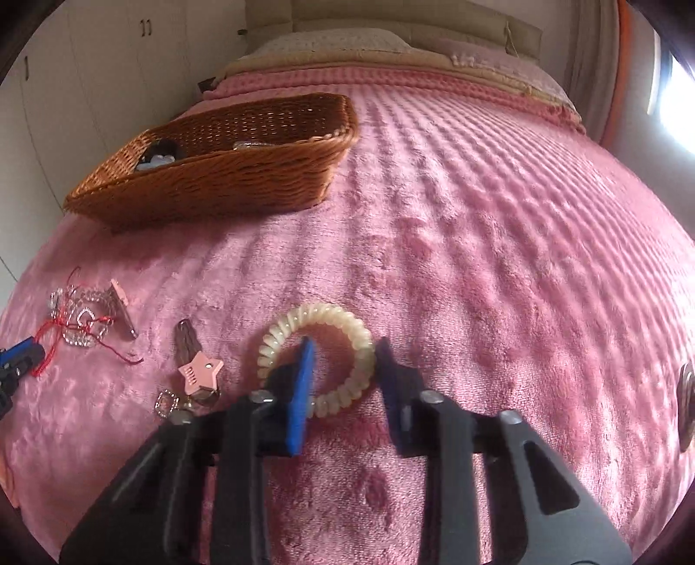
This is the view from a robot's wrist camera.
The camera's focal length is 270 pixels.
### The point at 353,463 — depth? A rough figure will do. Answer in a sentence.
The depth of the point at 353,463 is 0.09 meters.

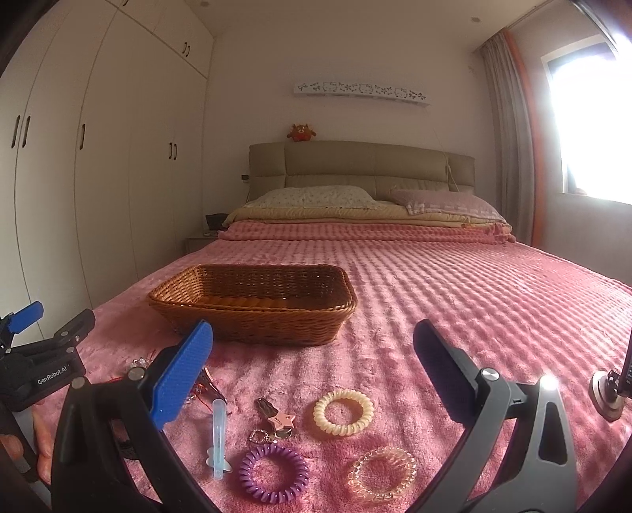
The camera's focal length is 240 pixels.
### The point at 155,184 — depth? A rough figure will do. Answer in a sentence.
The depth of the point at 155,184 is 1.32 meters.

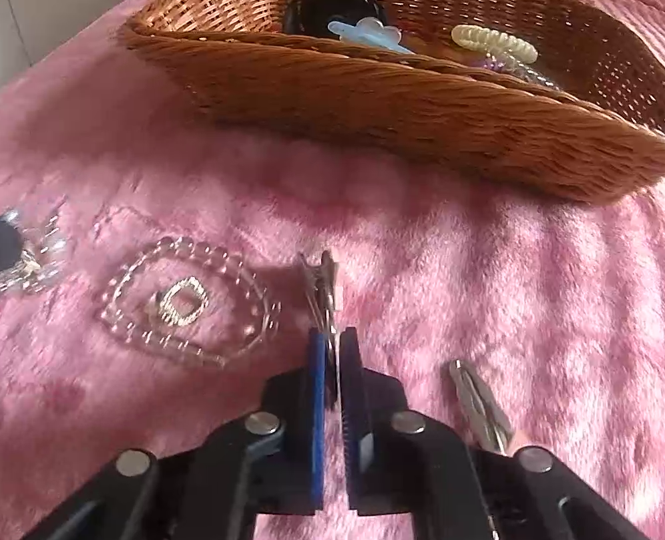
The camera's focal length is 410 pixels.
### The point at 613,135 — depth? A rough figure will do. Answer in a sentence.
The depth of the point at 613,135 is 0.12 meters.

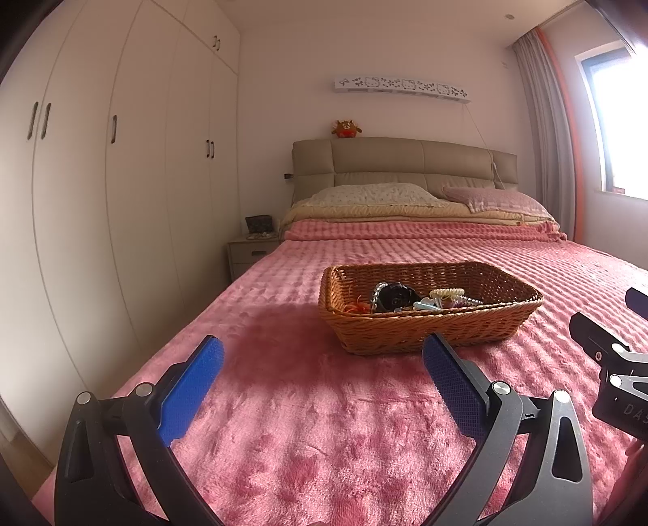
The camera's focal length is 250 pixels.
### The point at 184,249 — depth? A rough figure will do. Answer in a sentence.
The depth of the point at 184,249 is 1.23 meters.

